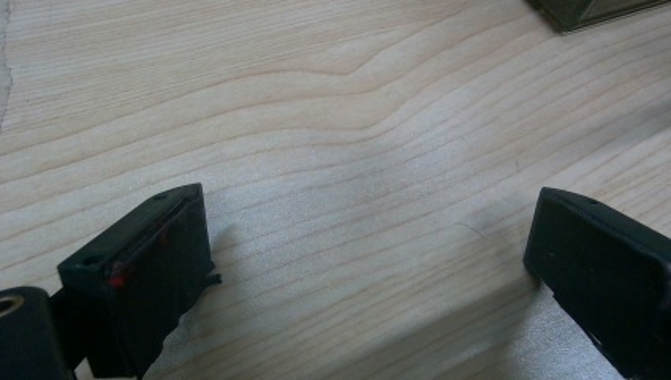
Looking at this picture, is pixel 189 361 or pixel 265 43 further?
pixel 265 43

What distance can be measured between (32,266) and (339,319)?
0.105 meters

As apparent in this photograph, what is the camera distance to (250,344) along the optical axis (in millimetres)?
110

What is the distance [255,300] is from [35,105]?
4.82 inches

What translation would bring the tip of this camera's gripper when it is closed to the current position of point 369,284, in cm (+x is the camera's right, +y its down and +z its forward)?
(0.2, 2.5, 0.4)

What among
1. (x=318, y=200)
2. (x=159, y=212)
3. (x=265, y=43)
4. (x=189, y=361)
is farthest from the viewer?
(x=265, y=43)

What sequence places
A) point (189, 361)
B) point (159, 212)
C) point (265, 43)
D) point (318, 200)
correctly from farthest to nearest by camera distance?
point (265, 43)
point (318, 200)
point (189, 361)
point (159, 212)

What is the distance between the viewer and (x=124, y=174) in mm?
129

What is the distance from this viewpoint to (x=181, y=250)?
0.262 ft

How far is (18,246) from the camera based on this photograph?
0.384 feet

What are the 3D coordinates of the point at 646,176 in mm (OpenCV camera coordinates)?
(125, -6, 137)

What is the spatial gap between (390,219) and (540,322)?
61 mm

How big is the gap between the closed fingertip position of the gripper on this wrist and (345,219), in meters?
0.014

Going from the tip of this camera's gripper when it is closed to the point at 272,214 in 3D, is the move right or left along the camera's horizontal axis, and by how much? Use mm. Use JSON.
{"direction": "left", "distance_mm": 32}

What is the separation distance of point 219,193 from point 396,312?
0.250ft

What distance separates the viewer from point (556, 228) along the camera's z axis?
0.087 m

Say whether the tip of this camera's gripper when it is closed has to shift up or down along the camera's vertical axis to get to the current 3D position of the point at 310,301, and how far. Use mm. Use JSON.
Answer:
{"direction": "down", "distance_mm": 30}

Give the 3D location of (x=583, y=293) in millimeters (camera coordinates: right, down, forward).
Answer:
(59, 25, 81)

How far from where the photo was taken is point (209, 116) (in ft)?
0.461

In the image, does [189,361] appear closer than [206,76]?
Yes

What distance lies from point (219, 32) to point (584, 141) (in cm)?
16.7

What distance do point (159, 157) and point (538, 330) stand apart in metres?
0.151

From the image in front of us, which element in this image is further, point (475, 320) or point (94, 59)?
point (94, 59)

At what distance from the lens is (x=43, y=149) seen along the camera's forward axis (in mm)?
132

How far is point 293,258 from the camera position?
0.120 metres

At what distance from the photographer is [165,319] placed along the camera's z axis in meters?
0.074

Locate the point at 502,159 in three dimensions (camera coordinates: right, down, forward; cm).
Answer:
(6.7, -1.3, 13.8)
